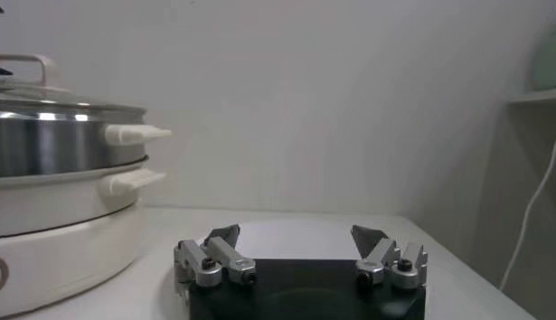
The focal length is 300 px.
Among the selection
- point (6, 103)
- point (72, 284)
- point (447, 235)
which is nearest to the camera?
point (6, 103)

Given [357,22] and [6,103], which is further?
[357,22]

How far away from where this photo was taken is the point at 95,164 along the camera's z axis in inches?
13.35

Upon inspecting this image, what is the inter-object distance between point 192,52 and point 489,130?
70.1 centimetres

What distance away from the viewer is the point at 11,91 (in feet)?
0.98

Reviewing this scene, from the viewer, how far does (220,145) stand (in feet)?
2.25

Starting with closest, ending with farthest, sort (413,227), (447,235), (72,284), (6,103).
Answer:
(6,103) < (72,284) < (413,227) < (447,235)

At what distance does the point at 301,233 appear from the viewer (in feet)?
1.84

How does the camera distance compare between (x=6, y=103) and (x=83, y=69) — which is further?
(x=83, y=69)

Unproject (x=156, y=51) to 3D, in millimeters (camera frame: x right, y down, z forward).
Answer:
(-271, -244, 665)

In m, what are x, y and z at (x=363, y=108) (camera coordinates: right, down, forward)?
(0.195, -0.116, 0.668)

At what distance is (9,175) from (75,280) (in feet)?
0.44

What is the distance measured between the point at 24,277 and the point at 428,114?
735 millimetres

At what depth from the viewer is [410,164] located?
0.68 metres

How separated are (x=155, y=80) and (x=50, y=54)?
9.57 inches

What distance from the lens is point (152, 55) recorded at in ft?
2.19

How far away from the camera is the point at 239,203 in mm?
701

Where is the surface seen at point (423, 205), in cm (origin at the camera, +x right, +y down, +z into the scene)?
(34.7, 10.9, 69.6)

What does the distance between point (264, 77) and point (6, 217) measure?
0.50m

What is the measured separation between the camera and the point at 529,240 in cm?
70.1

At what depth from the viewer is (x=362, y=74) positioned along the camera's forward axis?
65.8cm

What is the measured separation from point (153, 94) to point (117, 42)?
13.8 centimetres
